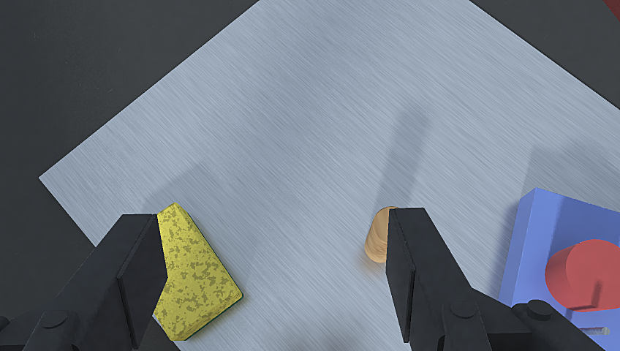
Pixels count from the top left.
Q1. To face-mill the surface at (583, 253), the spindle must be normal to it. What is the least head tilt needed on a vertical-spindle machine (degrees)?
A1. about 0°

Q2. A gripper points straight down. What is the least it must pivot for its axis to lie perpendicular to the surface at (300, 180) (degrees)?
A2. about 0°

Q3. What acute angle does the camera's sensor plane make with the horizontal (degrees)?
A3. about 19°

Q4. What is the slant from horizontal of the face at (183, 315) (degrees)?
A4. about 0°

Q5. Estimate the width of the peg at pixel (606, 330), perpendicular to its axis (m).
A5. about 0.005 m

